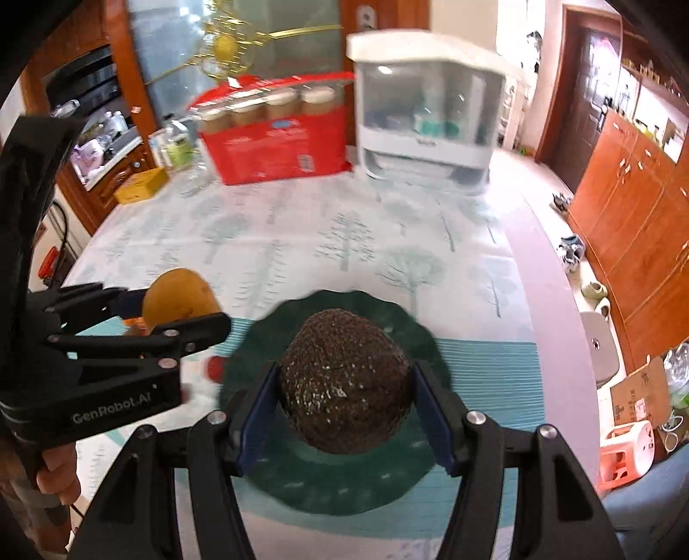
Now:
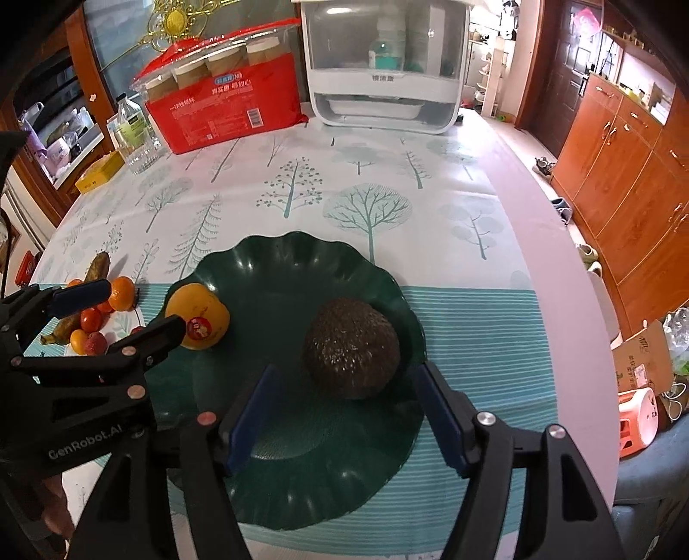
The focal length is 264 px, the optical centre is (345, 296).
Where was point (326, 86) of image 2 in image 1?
[375, 144]
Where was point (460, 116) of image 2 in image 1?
[487, 176]
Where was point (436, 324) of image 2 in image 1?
[459, 368]
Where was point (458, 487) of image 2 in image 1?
hidden
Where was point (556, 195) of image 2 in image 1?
[570, 232]
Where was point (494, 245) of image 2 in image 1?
[507, 304]
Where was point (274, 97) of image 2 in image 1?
[326, 147]
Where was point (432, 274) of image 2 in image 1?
[459, 329]
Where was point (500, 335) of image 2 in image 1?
[505, 378]
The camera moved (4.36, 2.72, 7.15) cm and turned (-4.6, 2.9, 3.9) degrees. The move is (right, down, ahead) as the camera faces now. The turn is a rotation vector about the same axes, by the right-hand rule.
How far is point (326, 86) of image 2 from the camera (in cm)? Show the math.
In image 1: (375, 144)
Lens distortion: too large to triangulate
Depth ≈ 31.9 cm
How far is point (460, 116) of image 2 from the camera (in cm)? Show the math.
In image 1: (487, 176)
Lens distortion: too large to triangulate
Depth ≈ 42.2 cm
